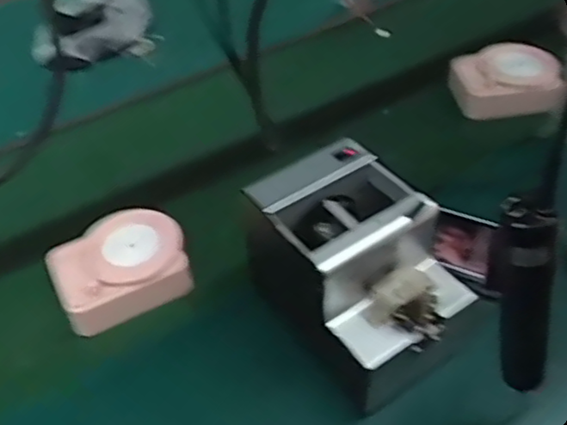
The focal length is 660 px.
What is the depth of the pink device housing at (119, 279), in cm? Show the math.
Edge pixels: (55, 294), (184, 236)
Physical size ≈ 14.9 cm
Apparent size = √((184 - 55)² + (294 - 236)²) = 141 px
Distance from the camera = focal length · physical size / apparent size = 660 · 14.9 / 141 = 69.7 cm
